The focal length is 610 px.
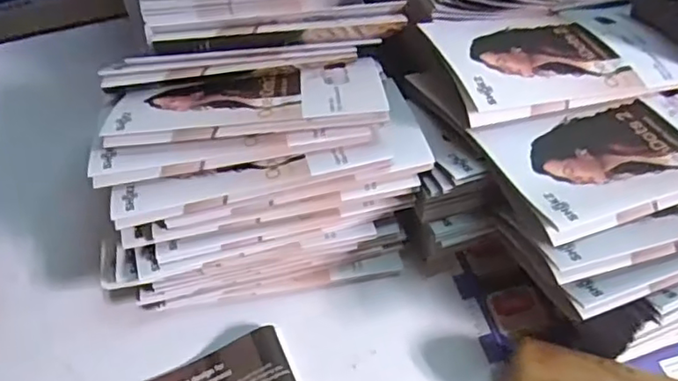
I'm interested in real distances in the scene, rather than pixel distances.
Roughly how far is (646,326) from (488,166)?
128 mm

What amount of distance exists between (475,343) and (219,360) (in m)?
0.176

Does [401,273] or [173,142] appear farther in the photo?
[401,273]

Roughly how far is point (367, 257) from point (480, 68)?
0.150m

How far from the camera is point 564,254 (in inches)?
13.32

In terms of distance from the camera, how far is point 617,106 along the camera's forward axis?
0.418 metres

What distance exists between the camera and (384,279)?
44.8cm

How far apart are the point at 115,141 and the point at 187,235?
0.241 ft

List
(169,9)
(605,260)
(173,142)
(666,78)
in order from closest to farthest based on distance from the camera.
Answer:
1. (605,260)
2. (173,142)
3. (666,78)
4. (169,9)

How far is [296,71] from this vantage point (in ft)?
1.407

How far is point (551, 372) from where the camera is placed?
367 mm

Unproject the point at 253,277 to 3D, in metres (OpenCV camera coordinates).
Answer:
(-0.061, 0.063, 0.434)

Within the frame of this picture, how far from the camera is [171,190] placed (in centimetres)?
37.6

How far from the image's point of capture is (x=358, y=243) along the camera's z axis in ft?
1.372

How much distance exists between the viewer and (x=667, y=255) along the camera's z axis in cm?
34.2

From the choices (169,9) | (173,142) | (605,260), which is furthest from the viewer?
(169,9)

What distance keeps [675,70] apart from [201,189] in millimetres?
327

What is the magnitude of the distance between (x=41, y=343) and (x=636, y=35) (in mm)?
483

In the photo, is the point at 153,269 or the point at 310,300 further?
the point at 310,300

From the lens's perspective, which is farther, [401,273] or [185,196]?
[401,273]

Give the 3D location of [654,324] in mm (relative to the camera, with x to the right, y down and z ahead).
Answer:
(177, 76, 350)

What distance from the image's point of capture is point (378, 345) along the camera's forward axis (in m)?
0.420

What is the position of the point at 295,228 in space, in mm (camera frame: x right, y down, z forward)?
(-29, 25, 406)
